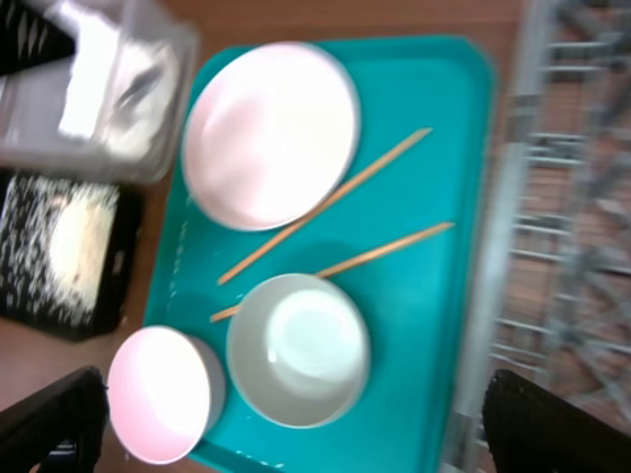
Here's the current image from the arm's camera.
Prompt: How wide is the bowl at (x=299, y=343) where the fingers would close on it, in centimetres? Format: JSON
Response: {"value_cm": 11.9}

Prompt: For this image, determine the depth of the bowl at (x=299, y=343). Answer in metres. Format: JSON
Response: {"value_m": 0.379}

